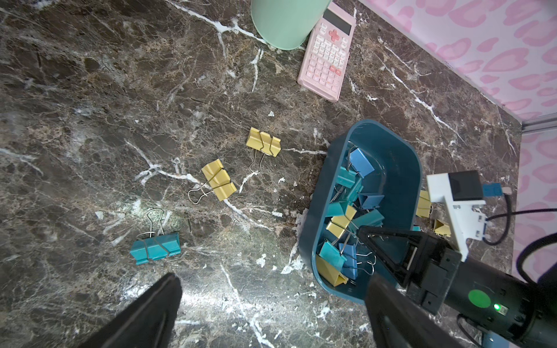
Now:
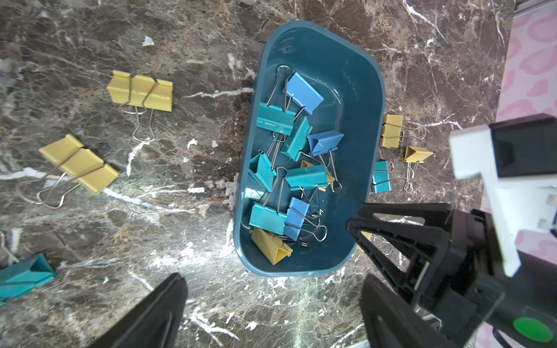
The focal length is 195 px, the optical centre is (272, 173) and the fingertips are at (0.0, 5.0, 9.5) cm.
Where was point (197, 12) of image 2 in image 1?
[301, 102]
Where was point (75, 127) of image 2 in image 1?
[220, 155]
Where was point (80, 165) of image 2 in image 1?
[221, 179]
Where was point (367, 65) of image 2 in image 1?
[410, 151]
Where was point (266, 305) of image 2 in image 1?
[308, 333]
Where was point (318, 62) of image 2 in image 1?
[373, 143]
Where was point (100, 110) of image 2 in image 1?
[236, 148]
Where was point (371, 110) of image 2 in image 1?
[410, 183]
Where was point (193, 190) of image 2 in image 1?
[275, 214]
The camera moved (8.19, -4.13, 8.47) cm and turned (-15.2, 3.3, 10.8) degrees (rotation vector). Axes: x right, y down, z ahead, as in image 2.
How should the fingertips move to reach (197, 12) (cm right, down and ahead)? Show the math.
Match in image 1: (301, 102)
Lens distortion: small
Without the rotation = (301, 102) rotated by (15.2, -3.3, -10.8) degrees = (272, 32)
Parallax in x = 272 - 197 = 75 px
Pixels from centre = 272 - 272 = 0 px
Depth = (focal length × move right - pixels from centre × move ahead) / parallax = (195 × 8.19 - 0 × 8.47) / 75 = (1597.05 - 0) / 75 = 1597.05 / 75 = 21.3 cm
Right of the camera ≈ -8.1 cm
Down from the camera ≈ -16.5 cm
From the fingertips = (right, down, depth) - fingertips = (-8.1, -16.5, 21.3) - (0.0, 5.0, 9.5) = (-8.1, -21.5, 11.8) cm
Between the fingers? no
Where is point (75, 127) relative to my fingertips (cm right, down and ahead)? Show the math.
Match in image 1: (220, 155)
Lens distortion: small
Without the rotation = (220, 155) rotated by (15.2, -3.3, -10.8) degrees = (197, 112)
Parallax in x = 197 - 75 = 122 px
Pixels from centre = 197 - 272 = -75 px
Depth = (focal length × move right - pixels from centre × move ahead) / parallax = (195 × 8.19 - (-75) × 8.47) / 122 = (1597.05 - (-635.25)) / 122 = 2232.3 / 122 = 18.3 cm
Right of the camera ≈ -18.5 cm
Down from the camera ≈ -4.1 cm
From the fingertips = (right, down, depth) - fingertips = (-18.5, -4.1, 18.3) - (0.0, 5.0, 9.5) = (-18.5, -9.1, 8.8) cm
Between the fingers? no
